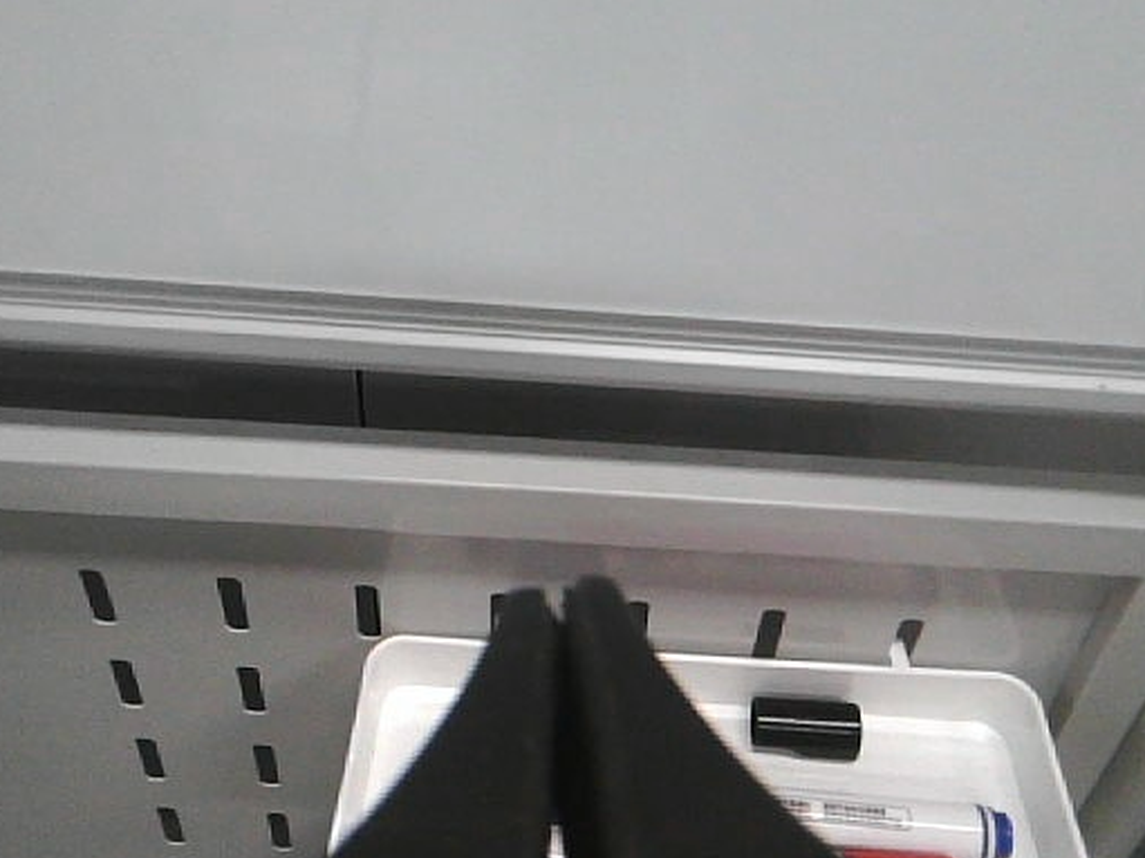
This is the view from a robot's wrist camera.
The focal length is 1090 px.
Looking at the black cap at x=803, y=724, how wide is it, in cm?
Somewhere near 1.9 centimeters.
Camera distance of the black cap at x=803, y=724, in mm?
Around 332 millimeters.
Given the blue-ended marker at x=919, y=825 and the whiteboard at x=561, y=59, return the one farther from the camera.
Probably the blue-ended marker.
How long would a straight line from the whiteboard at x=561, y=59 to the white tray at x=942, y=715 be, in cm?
About 23.7 centimeters, straight-line.
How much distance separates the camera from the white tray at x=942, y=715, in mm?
The white tray at x=942, y=715 sits about 338 millimeters away.
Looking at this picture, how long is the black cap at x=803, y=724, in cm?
Roughly 3.3 centimeters at its longest.
